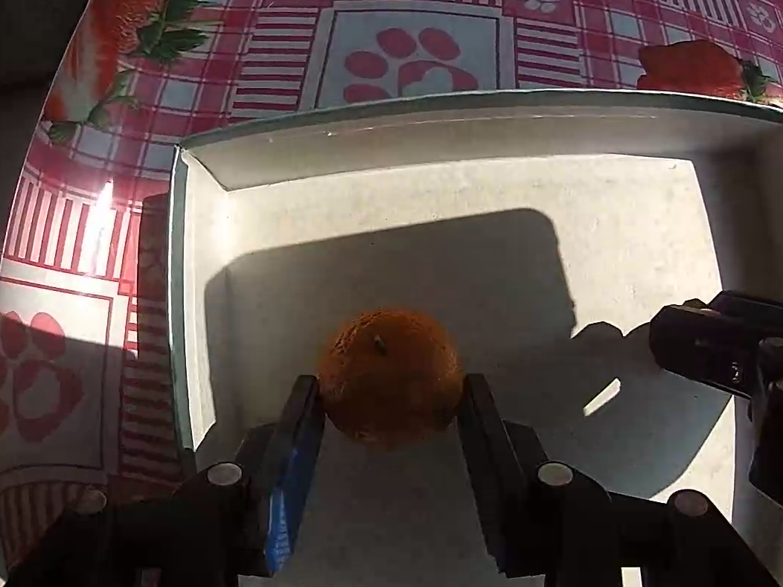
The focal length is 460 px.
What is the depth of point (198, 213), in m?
0.127
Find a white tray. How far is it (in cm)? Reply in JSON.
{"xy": [461, 126], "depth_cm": 12.6}
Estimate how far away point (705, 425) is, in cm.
12.5
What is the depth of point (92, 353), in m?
0.132
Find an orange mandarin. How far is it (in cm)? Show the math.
Position in the image: (388, 379)
Edge pixels: (320, 388), (460, 363)
Span in pixels = √((460 - 320)² + (388 - 363)²) = 142 px
True span ≈ 3.5 cm
Depth = focal length × true span / span in pixels = 460 × 3.5 / 142 = 11.3 cm
